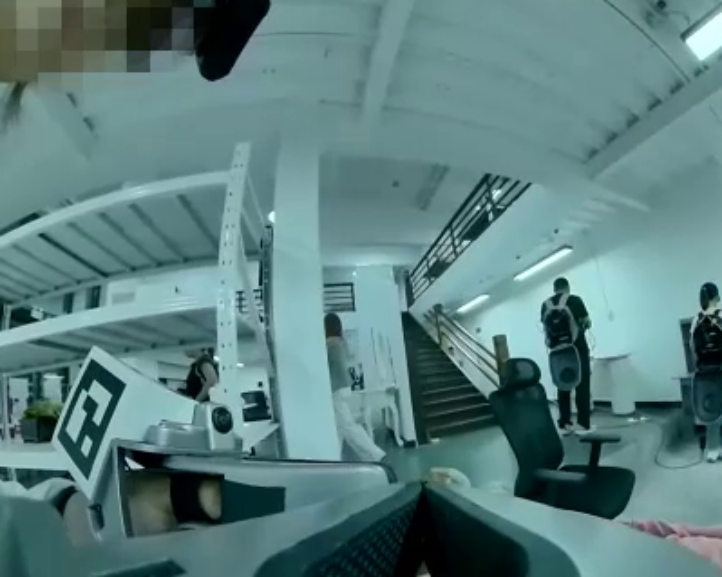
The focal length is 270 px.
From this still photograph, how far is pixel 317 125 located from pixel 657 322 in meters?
3.732

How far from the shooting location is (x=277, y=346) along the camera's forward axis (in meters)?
1.250

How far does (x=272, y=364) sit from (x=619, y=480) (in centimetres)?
179.9

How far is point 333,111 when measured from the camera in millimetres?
1843

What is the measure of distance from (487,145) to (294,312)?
1.976 m

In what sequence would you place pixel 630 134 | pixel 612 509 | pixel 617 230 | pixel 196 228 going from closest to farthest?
pixel 612 509
pixel 196 228
pixel 630 134
pixel 617 230

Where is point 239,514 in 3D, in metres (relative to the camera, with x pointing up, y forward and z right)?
(-0.086, 0.086, -0.055)

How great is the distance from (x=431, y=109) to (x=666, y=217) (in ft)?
9.008

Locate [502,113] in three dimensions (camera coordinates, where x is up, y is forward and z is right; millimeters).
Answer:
(1412, 1824, 988)

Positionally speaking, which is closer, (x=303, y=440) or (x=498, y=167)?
(x=303, y=440)

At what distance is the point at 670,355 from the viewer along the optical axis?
1.649 m

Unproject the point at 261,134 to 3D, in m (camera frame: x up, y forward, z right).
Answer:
(1.077, 1.879, -0.713)

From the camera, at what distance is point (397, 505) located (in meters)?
0.074

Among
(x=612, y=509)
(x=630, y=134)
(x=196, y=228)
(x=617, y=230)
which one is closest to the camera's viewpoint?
(x=612, y=509)

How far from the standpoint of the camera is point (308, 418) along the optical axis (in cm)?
112.3

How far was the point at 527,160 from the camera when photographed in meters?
2.096

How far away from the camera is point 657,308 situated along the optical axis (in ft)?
6.197

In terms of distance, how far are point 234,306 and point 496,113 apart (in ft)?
7.241

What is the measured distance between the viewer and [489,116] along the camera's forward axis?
73.55 inches

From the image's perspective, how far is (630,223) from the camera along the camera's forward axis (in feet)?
7.600

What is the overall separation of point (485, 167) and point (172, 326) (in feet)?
7.681

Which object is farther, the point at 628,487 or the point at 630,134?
the point at 630,134
